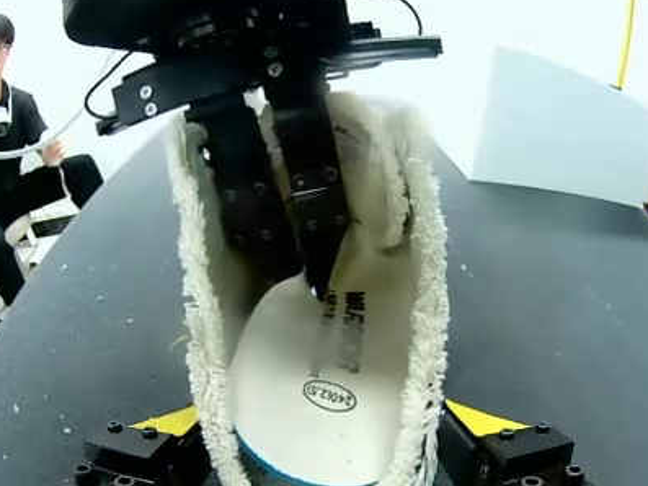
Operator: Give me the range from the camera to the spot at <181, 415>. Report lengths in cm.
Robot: approx. 8.9 centimetres
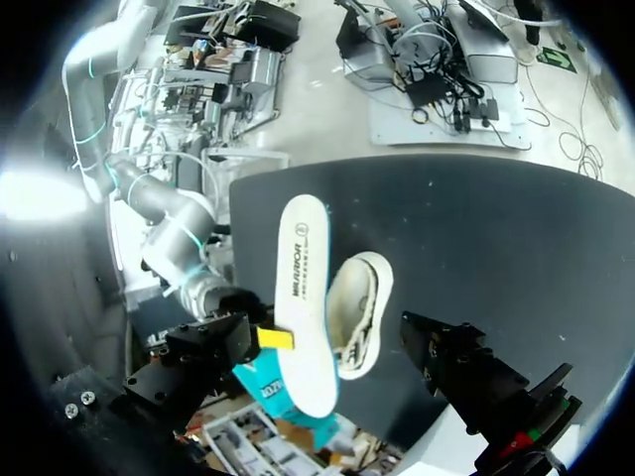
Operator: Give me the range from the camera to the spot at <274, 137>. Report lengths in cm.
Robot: approx. 161.2 centimetres
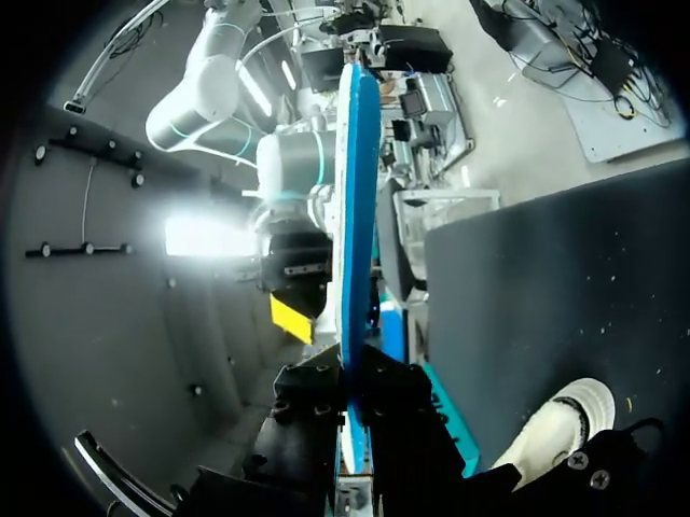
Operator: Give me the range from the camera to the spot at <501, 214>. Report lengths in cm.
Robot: approx. 24.4 centimetres
